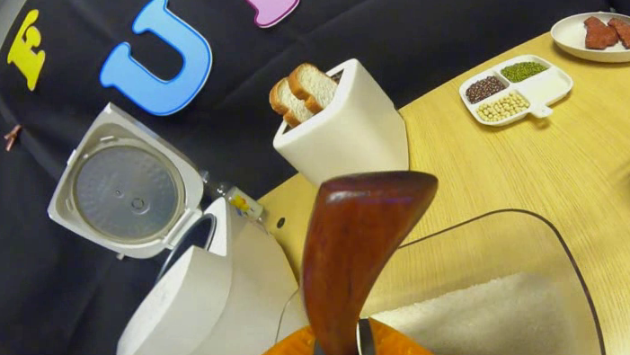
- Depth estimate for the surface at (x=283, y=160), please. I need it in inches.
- The depth is 29.3 inches.
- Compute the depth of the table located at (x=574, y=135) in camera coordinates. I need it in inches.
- Close to 8.5 inches.
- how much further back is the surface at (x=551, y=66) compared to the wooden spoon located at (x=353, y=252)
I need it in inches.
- Around 8.0 inches deeper.
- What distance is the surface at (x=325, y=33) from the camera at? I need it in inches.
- I'd say 20.6 inches.
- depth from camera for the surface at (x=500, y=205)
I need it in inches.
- Roughly 9.8 inches.
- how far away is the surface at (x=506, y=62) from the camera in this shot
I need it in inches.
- Around 14.2 inches.
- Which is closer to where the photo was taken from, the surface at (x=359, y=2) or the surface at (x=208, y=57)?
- Going with the surface at (x=359, y=2).
